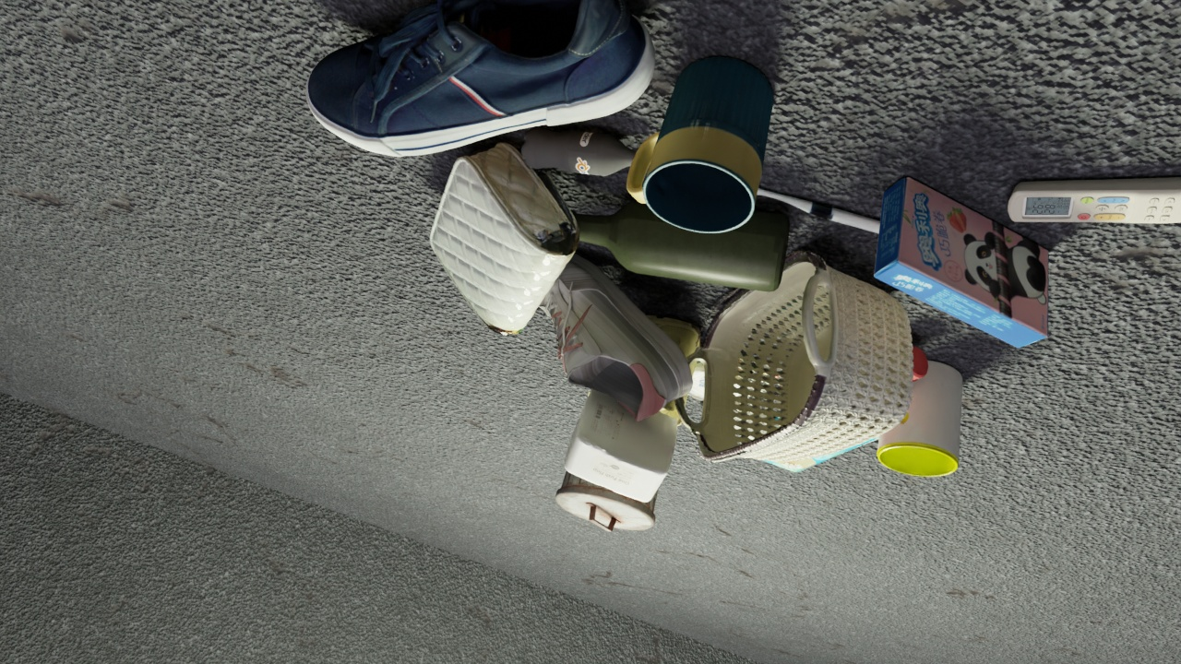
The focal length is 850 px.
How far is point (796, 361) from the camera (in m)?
0.777
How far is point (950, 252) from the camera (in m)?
0.680
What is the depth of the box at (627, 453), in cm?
95.3
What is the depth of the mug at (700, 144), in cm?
64.7
